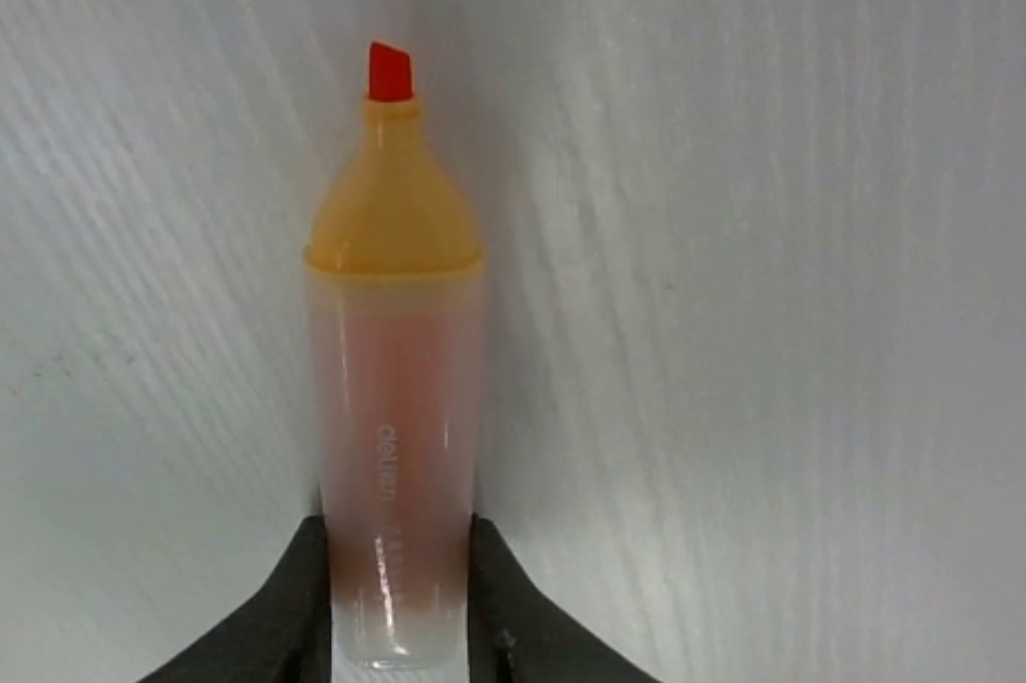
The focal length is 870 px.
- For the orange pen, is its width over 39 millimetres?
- No.
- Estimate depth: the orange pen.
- Looking through the camera, the orange pen is about 111 millimetres away.
